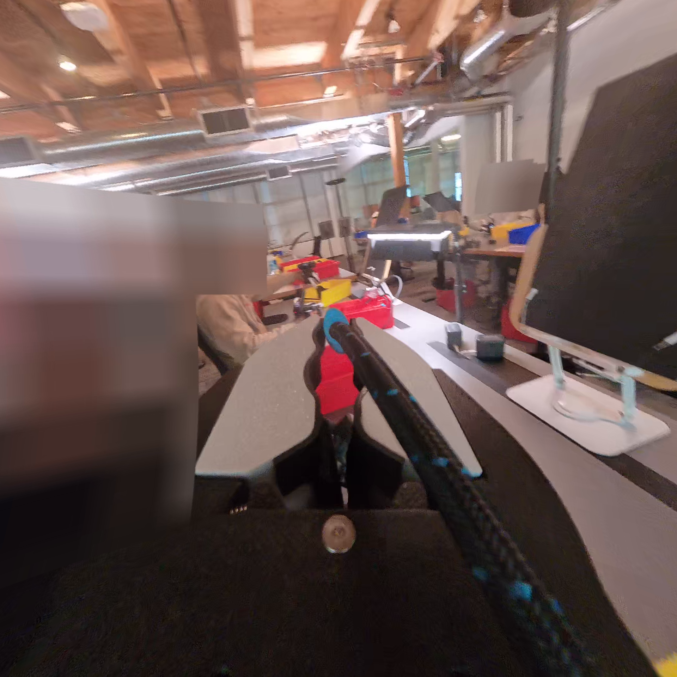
<question>Distance of pixel <486, 39> from the lens in m? Tell me briefly.</question>
<answer>Roughly 3.30 m from the viewpoint.</answer>
<question>Roughly how far is the monitor stand at <586, 417> from the yellow bin at <331, 291> in the actual scene in m? Answer in a sentence.</question>
<answer>That's roughly 1.36 m.</answer>
<question>Is the monitor stand at <586, 417> at less than 1.2 m from the camera? Reply YES or NO.</question>
<answer>YES</answer>
<question>I need the actual distance from the bench at <421, 326> to pixel <83, 10>, not the on-screen one. I need it in m. Answer in a sentence.</question>
<answer>It's about 3.52 m.</answer>
<question>Tell me the distance from the viewpoint to pixel <435, 282>. I need it in m. Answer in a sentence.</question>
<answer>That's 3.59 m.</answer>
<question>Along the viewing direction, how far away is pixel <602, 20> in m? Tell me briefly.</question>
<answer>3.48 m from the camera.</answer>
<question>Depth-wise, the yellow bin at <331, 291> or pixel <525, 126>: which comes first? Tell me briefly.</question>
<answer>Closer: the yellow bin at <331, 291></answer>
<question>If you measured from the camera, would pixel <485, 224> or pixel <666, 81> be closer? Answer in a sentence.</question>
<answer>I'd say pixel <666, 81>.</answer>
